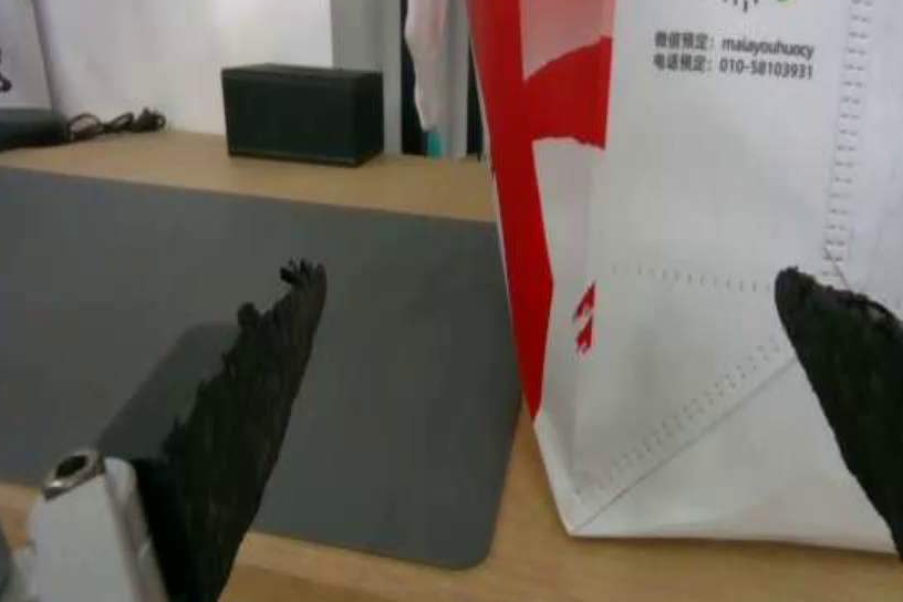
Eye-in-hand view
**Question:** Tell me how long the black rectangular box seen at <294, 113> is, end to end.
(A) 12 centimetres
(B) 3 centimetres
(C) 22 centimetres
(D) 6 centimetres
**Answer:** (C) 22 centimetres

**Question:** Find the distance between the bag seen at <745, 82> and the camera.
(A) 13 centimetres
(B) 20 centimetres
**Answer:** (B) 20 centimetres

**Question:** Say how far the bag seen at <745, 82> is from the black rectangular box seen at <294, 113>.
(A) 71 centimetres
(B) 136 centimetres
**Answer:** (A) 71 centimetres

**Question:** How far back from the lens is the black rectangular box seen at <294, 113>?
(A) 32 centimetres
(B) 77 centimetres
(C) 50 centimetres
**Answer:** (B) 77 centimetres

